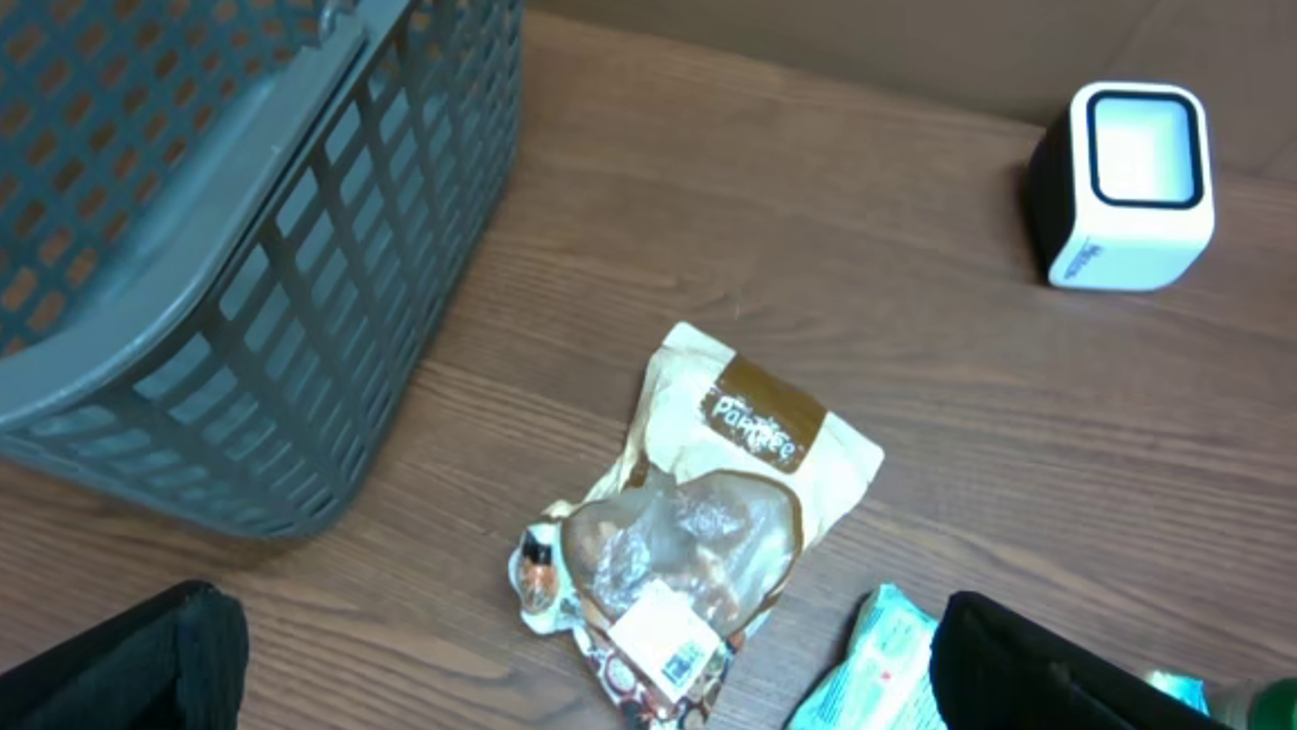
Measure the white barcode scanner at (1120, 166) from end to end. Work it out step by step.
Physical span ≈ 14.0 cm
Endpoints: (1120, 83), (1120, 289)
Apparent span = 289 - 83 = 206 px
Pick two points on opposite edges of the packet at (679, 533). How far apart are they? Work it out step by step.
Physical span ≈ 20.7 cm
Endpoints: (589, 666), (782, 383)
Apparent span = √((782 - 589)² + (666 - 383)²) = 343 px
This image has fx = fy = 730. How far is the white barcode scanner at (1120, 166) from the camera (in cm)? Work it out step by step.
Depth = focal length × physical span / apparent span = 730 × 14.0 / 206 = 49.6 cm
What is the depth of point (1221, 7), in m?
0.493
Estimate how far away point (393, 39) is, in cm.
28.6
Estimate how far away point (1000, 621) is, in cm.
8.3
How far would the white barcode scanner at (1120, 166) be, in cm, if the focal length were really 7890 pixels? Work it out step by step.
Depth = focal length × physical span / apparent span = 7890 × 14.0 / 206 = 536.2 cm
